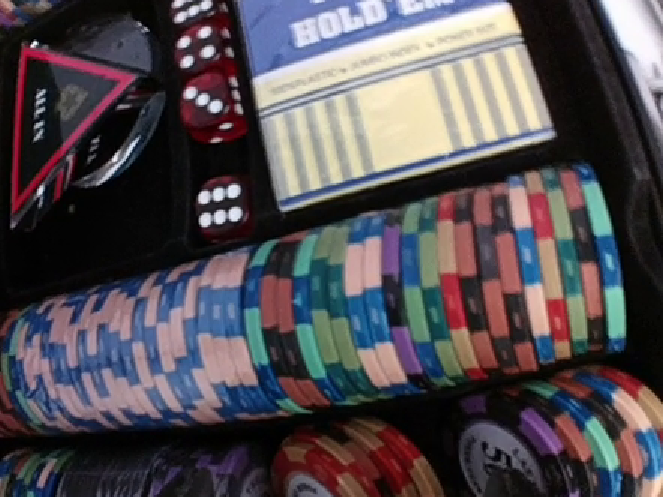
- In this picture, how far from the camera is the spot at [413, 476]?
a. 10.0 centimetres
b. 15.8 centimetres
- a.
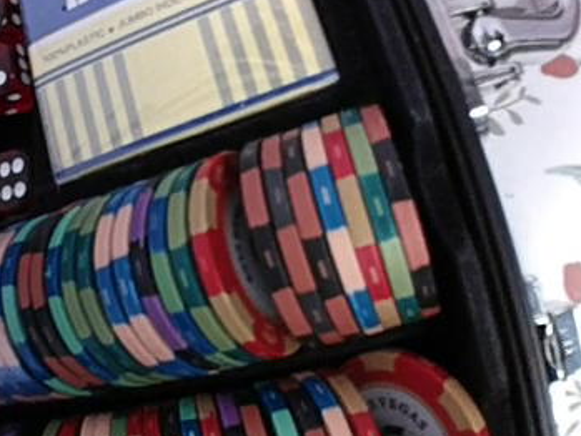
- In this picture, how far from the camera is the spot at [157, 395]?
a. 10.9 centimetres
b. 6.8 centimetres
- a.
